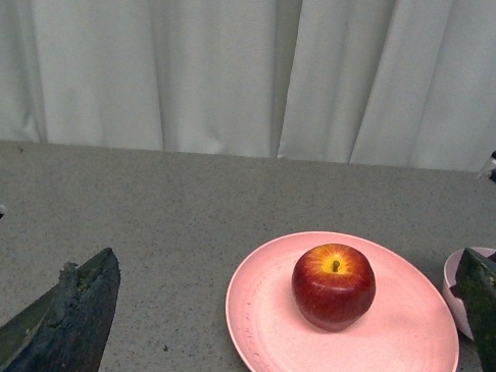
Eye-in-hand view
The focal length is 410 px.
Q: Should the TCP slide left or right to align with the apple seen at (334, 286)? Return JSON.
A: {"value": "right"}
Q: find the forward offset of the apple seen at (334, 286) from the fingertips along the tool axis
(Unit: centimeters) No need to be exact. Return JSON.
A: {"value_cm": 20}
